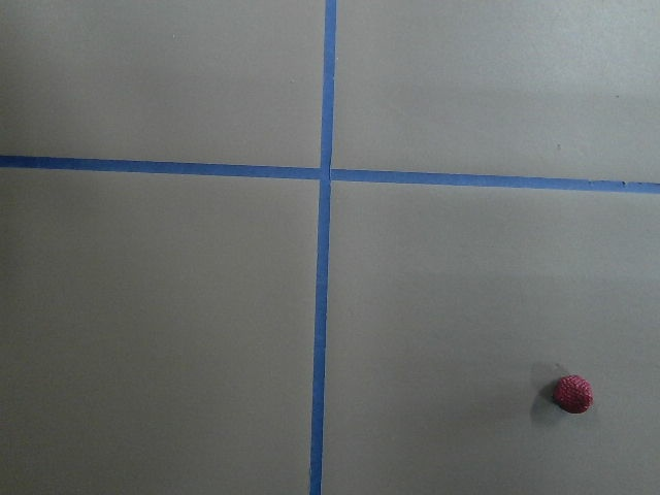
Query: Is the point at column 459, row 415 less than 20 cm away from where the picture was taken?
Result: no
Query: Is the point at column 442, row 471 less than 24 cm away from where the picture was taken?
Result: no
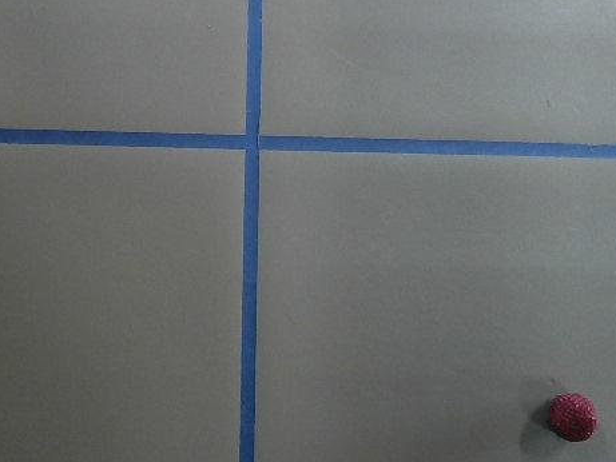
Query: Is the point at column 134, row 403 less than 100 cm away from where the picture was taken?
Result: yes
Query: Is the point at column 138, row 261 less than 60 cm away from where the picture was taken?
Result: yes
